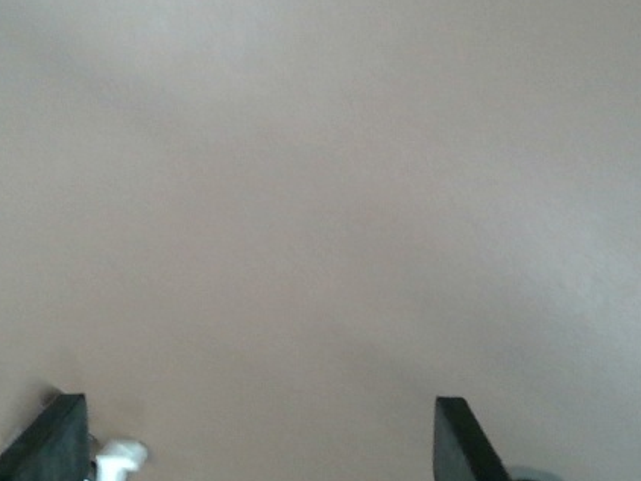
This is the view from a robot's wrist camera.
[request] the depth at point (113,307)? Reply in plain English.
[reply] 45.4 cm, roughly.
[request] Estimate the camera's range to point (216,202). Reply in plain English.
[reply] It's roughly 43.6 cm from the lens.
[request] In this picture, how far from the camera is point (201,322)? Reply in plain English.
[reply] 45.5 cm from the camera.
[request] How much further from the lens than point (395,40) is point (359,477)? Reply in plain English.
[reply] 7.0 cm more distance.
